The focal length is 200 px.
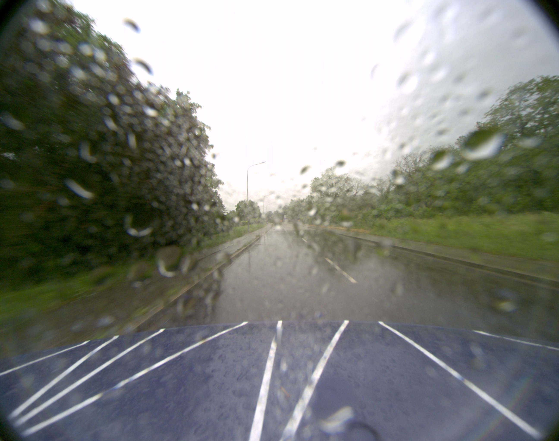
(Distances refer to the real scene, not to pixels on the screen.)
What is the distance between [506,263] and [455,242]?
2693 millimetres

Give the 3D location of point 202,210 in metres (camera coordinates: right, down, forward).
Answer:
(-3.60, -0.54, 9.07)

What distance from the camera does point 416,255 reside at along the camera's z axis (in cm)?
806

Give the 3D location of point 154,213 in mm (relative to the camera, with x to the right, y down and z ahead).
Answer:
(-4455, -333, 6926)

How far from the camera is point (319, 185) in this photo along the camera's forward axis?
7302cm

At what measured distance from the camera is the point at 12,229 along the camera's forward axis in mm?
3646

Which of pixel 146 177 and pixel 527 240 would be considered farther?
pixel 527 240

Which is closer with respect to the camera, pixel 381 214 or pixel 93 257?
pixel 93 257

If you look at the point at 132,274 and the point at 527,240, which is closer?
the point at 132,274

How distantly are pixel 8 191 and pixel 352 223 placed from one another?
27.1m

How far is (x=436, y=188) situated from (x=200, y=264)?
53758mm

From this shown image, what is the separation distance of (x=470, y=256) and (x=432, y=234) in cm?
301

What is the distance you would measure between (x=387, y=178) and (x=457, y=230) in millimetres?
71960

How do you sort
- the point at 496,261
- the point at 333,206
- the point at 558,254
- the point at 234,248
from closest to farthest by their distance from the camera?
the point at 558,254
the point at 496,261
the point at 234,248
the point at 333,206

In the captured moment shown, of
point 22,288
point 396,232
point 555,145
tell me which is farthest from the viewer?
point 555,145

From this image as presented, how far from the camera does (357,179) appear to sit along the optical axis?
68700 mm

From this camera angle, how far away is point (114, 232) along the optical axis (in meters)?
5.19

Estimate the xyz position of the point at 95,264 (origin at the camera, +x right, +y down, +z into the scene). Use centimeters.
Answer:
(-558, 125, 591)

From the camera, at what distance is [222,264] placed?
699 cm

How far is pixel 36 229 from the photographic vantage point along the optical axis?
363 cm

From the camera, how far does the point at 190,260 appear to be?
8101mm

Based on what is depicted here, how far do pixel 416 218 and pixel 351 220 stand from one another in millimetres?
9554

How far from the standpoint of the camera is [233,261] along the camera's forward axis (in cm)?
803
